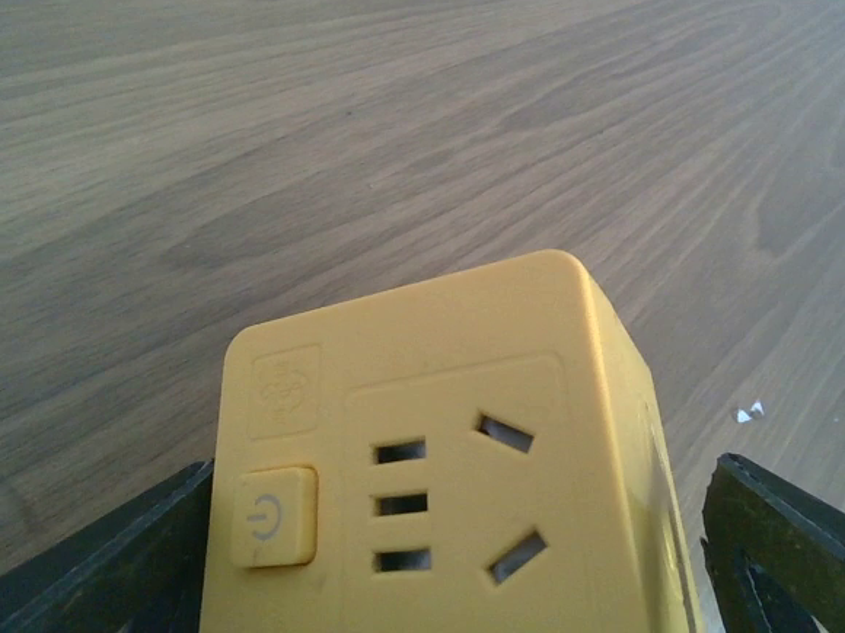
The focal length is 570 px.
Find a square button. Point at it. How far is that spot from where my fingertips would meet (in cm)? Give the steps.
Where the fingertips would meet: at (468, 494), depth: about 9.5 cm
Square button: at (277, 501), depth: about 7.8 cm
Forward = object depth - fingertip depth = 7.8 - 9.5 = -1.7 cm
Right of the fingertips: about -2.6 cm
Down from the fingertips: about -0.5 cm
Straight-line distance = sqrt(forward^2 + right^2 + down^2) = sqrt((-1.7)^2 + (-2.6)^2 + (-0.5)^2) = 3.1 cm
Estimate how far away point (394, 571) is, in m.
0.072
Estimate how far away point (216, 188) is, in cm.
14.1
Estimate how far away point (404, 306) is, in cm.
8.3
